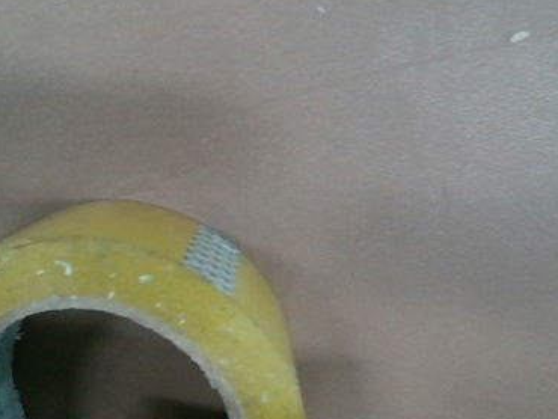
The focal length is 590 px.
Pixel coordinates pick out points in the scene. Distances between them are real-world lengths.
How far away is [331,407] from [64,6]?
13.8cm

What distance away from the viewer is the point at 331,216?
6.59 inches

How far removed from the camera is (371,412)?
0.18 m

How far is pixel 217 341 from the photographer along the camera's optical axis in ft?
0.44

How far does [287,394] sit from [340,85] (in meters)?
0.08

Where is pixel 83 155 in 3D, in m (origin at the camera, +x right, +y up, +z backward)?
(-0.055, 0.015, -0.162)

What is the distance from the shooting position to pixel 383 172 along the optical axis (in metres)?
0.17

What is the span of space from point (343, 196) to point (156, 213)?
0.172 feet

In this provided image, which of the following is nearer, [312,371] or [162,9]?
[162,9]

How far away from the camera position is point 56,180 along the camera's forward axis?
0.16 metres

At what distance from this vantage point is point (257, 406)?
0.14 metres

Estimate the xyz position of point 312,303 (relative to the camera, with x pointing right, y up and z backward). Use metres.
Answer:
(0.010, -0.028, -0.171)

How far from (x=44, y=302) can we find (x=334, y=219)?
8.0cm

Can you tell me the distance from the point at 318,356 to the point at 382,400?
25 mm

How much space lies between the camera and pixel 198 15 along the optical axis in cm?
15.7

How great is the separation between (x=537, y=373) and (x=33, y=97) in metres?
0.17

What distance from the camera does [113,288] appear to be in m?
0.13

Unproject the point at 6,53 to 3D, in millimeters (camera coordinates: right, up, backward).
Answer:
(-74, 42, -158)

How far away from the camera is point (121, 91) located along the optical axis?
159 millimetres
